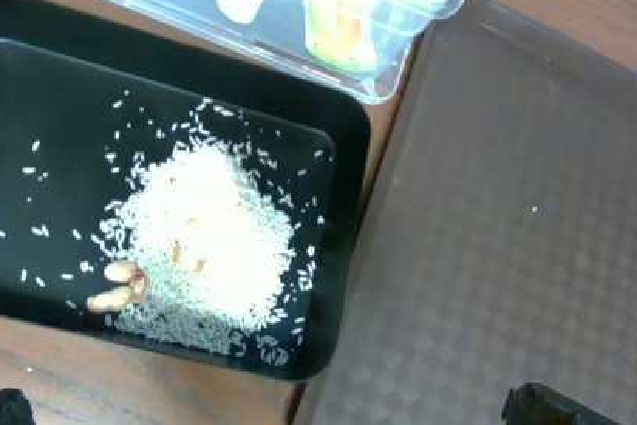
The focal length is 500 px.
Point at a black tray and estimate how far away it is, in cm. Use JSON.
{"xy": [23, 67], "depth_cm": 32.8}
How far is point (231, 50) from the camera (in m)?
0.362
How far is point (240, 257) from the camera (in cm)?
32.2
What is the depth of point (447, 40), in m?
0.407
